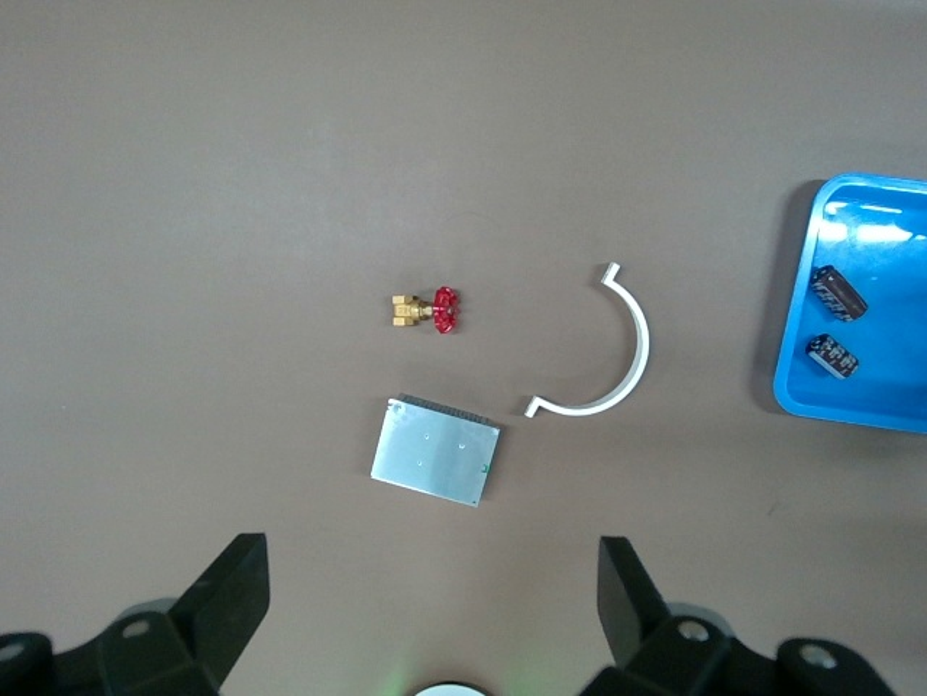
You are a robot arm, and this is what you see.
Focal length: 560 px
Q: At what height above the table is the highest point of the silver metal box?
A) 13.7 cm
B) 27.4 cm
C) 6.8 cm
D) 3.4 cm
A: D) 3.4 cm
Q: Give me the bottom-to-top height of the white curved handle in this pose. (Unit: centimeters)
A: 2.5 cm
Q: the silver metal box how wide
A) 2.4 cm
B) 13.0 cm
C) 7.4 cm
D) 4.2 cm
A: B) 13.0 cm
